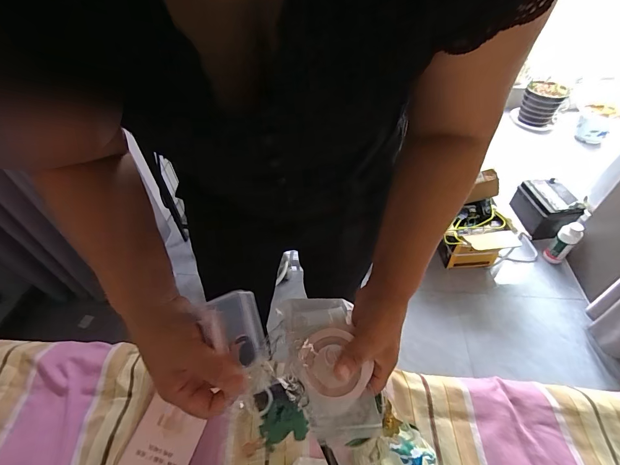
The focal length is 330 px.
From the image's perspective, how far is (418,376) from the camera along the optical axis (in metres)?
0.538

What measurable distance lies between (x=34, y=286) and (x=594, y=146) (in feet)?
9.521

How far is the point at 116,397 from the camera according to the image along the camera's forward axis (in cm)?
53.1

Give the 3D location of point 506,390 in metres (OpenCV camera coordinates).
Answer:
(0.311, 0.251, 0.518)

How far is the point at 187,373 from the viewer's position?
0.283 m

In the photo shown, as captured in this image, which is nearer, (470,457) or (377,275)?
(377,275)

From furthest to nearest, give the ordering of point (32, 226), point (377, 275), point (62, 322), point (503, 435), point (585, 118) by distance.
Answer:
point (585, 118), point (62, 322), point (32, 226), point (503, 435), point (377, 275)

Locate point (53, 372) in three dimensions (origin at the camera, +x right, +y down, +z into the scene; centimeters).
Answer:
(-43.9, 23.8, 55.8)

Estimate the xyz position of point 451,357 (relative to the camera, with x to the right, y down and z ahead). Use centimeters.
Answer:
(48.7, 43.1, 112.4)

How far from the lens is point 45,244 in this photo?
3.115 feet

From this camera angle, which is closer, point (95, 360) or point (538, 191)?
point (95, 360)

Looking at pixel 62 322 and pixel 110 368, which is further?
pixel 62 322

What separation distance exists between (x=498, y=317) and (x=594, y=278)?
1.123ft

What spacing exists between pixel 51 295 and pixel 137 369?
3.159 ft

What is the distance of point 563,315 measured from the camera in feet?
3.963

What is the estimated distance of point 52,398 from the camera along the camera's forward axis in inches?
20.83

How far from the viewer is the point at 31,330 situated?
1.157m

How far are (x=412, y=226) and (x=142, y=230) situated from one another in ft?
0.927

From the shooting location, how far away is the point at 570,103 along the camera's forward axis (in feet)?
6.698

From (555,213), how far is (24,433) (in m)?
1.716

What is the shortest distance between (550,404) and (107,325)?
51.37 inches

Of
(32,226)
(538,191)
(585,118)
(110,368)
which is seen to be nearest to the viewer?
(110,368)

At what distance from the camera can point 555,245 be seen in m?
1.327
